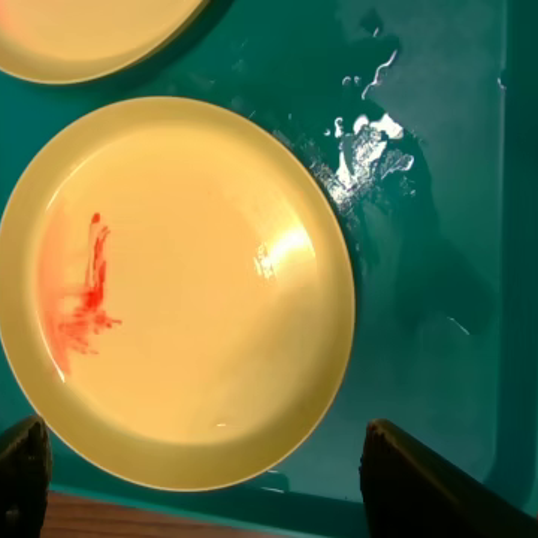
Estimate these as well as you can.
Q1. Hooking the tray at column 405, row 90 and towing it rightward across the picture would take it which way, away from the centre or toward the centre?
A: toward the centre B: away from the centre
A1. B

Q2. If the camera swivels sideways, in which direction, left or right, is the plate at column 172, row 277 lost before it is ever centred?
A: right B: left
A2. A

